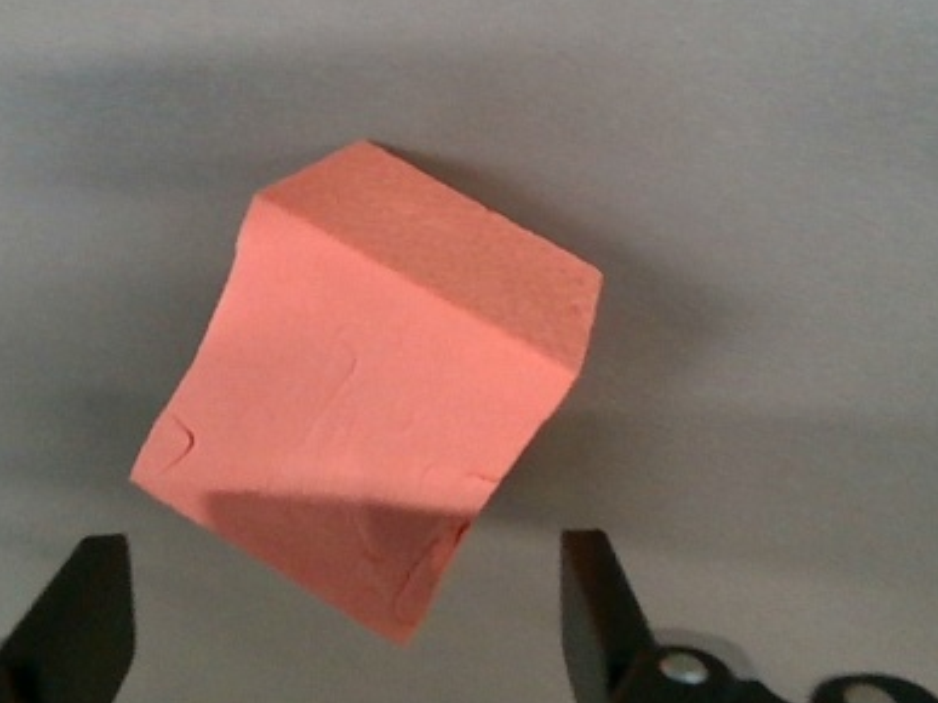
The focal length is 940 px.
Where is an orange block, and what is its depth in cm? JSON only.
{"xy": [398, 333], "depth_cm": 15.0}
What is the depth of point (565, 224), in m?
0.20
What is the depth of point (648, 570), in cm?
21.9
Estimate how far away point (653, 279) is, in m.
0.21
